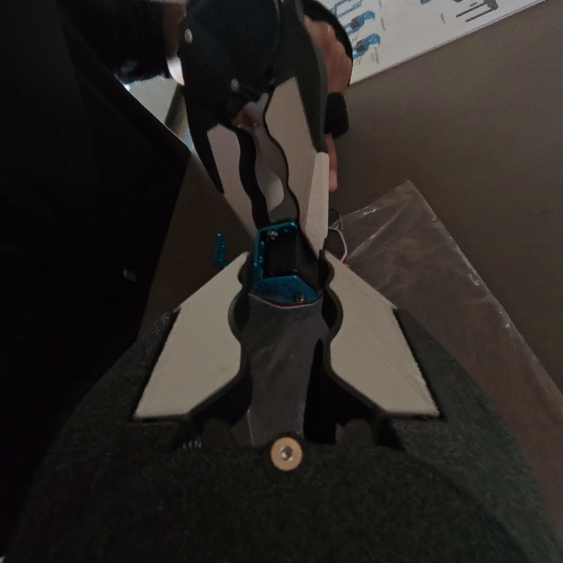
Input: How far does the camera sit from the point at x=243, y=160?
Output: 17.7 cm
Input: Is the point at x=453, y=265 further back in the scene than the point at x=426, y=4?
Output: nope
Input: how far the point at x=453, y=265 from the point at x=428, y=155
Output: 9.2 cm
Input: depth from camera for the point at x=227, y=113
Output: 17.3 cm
Input: Let me know the depth of the point at x=357, y=171.
Output: 22.5 cm
Input: Estimate the camera's range to the point at x=302, y=26.
Output: 13.5 cm
Input: Please give distance of the point at x=357, y=171 from the point at x=243, y=160.
Output: 10.2 cm
Input: How much distance lies between the point at x=227, y=113 and the point at x=302, y=26, point to point?
Output: 6.2 cm
